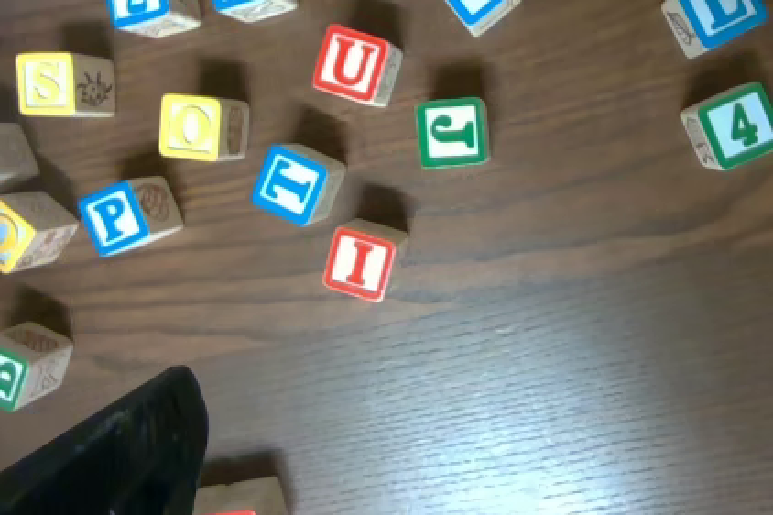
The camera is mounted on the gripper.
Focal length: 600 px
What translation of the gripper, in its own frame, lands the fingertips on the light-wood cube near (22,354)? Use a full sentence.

Shift 233 mm to the left, 134 mm down and 165 mm forward.

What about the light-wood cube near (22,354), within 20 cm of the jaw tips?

No

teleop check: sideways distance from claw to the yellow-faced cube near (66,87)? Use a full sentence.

Laterally, the yellow-faced cube near (66,87) lies away from the gripper tips by 199 mm to the left.

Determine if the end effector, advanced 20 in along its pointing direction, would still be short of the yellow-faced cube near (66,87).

No

